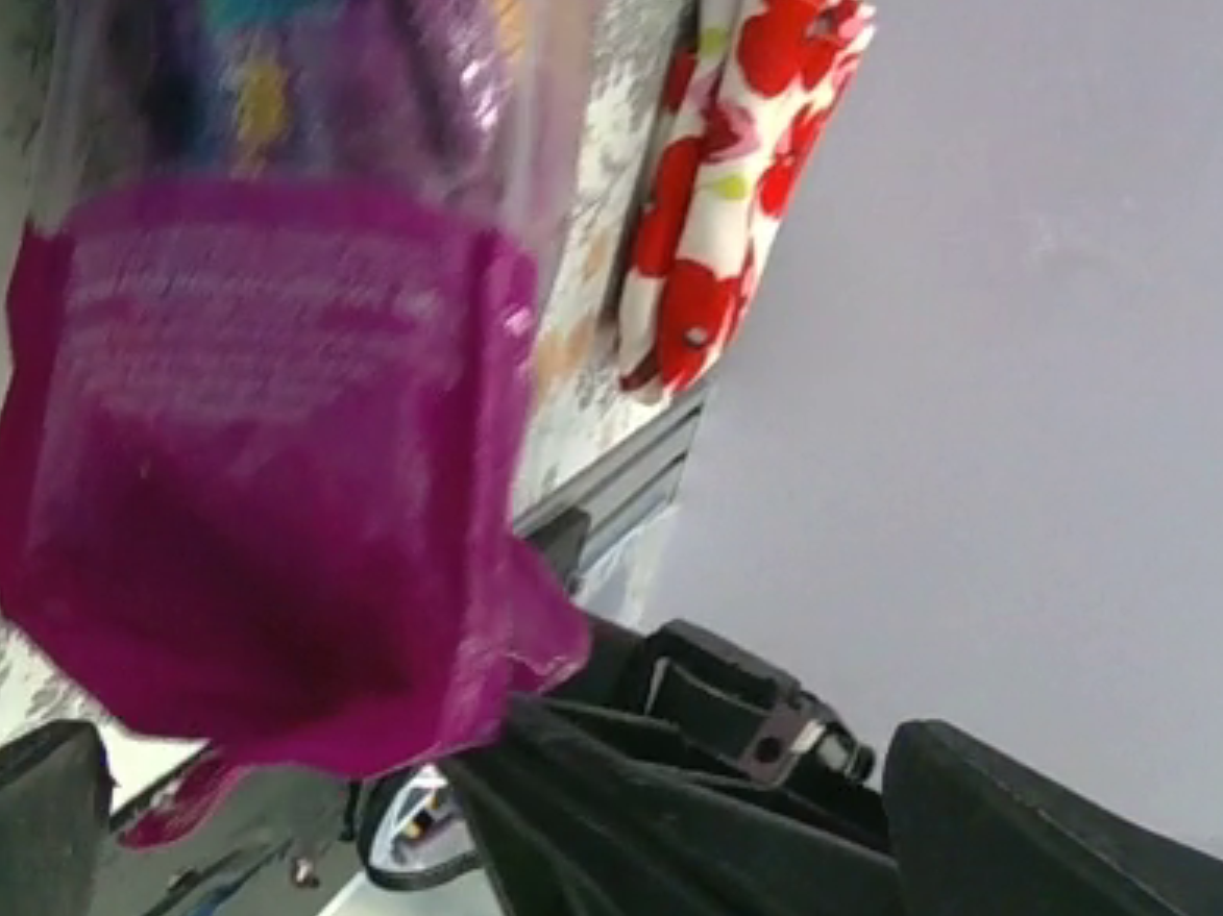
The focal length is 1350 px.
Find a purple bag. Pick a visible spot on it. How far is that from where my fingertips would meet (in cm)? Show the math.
Where the fingertips would meet: pixel (499, 725), depth: about 14.9 cm
Purple bag: pixel (267, 573), depth: about 14.4 cm
Ahead = object depth - fingertip depth = 14.4 - 14.9 = -0.5 cm
Right of the fingertips: about -2.5 cm
Down from the fingertips: about -1.7 cm
Total distance = sqrt(ahead^2 + right^2 + down^2) = sqrt((-0.5)^2 + (-2.5)^2 + (-1.7)^2) = 3.1 cm
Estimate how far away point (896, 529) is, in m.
0.788
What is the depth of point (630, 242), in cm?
54.6
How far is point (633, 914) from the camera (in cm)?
20.0
